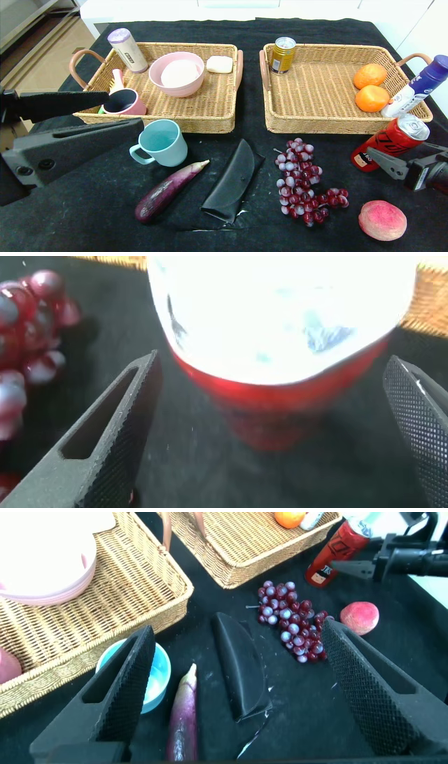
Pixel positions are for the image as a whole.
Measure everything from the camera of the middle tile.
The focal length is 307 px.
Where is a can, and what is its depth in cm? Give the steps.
Location: (281, 329)
Edge pixels: (163, 328), (391, 328)
Apparent size = 391 - 163 = 228 px
Real size ≈ 4.3 cm
Distance from the camera = focal length × real size / apparent size = 307 × 4.3 / 228 = 5.8 cm
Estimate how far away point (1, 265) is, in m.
0.24
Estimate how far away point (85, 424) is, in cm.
8.4
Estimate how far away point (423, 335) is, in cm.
20.5
